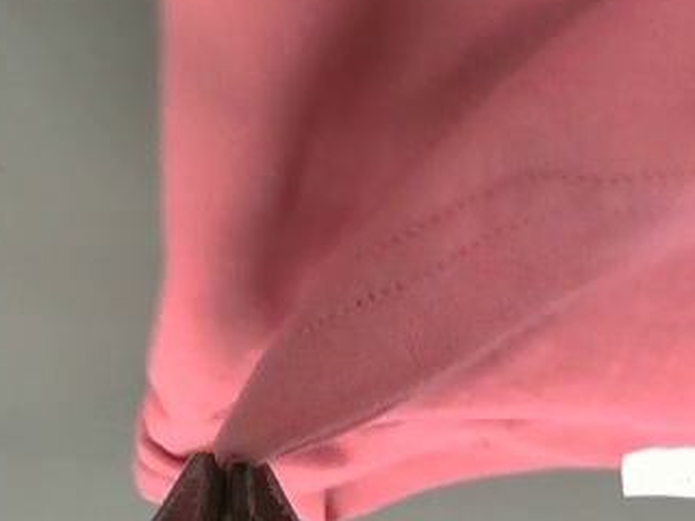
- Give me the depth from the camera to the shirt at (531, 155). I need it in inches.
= 5.6
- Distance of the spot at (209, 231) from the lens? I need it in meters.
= 0.148
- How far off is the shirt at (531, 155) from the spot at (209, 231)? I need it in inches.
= 2.1
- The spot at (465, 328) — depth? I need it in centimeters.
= 14.9
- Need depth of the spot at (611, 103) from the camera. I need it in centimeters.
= 13.7
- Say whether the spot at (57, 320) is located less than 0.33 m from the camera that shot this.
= yes
